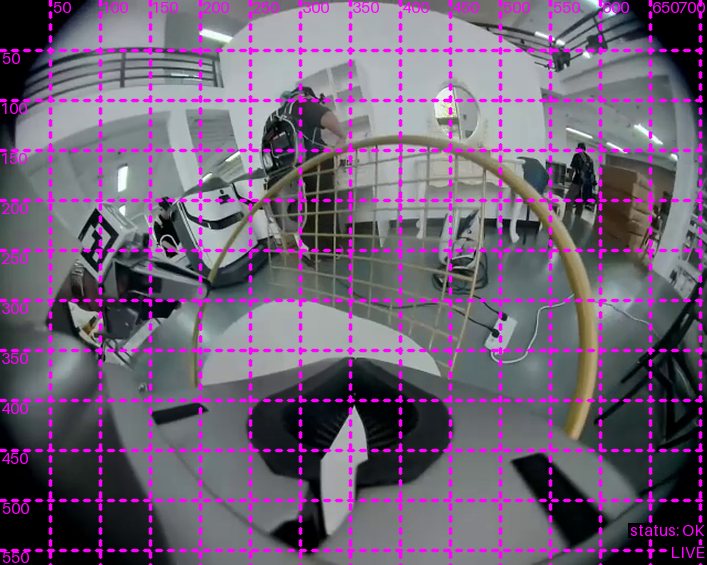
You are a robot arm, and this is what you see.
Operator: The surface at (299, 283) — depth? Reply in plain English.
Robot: About 135 cm.
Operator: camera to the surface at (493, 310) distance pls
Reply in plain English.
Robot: 73 cm or so.
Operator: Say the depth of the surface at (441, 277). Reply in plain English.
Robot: The camera is 102 cm from the surface at (441, 277).
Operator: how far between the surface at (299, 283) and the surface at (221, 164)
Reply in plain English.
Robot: 616 cm
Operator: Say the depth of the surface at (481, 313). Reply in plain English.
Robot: It's about 75 cm away.
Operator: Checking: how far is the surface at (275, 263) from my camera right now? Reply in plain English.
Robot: About 175 cm from the camera.
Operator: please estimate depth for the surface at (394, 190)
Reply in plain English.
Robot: It's about 170 cm away.
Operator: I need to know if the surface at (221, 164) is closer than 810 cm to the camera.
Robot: yep
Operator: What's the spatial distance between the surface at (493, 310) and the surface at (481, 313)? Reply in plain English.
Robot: Around 7 cm.
